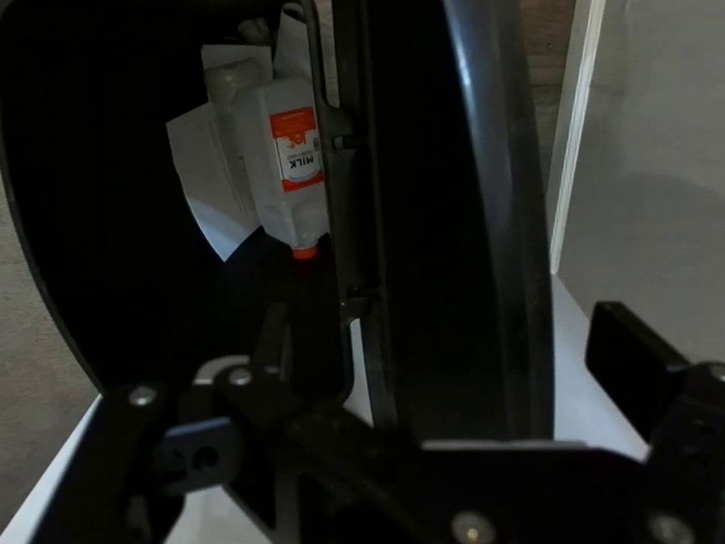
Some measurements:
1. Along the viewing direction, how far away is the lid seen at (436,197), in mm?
287 mm or so.
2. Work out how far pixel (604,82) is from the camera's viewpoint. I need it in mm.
It's 812 mm away.
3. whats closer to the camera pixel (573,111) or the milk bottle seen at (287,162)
the milk bottle seen at (287,162)
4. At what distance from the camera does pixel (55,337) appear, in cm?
It's 114.4 cm away.
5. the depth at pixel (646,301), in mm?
Close to 709 mm.
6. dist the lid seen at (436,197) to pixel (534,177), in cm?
roughly 12.6 cm
